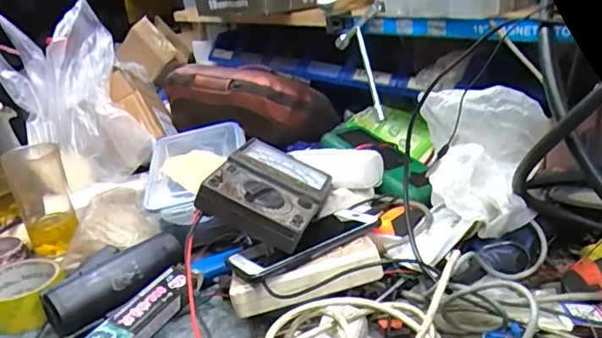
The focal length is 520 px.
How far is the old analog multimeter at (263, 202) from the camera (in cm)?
57.3
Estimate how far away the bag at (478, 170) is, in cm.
52.6
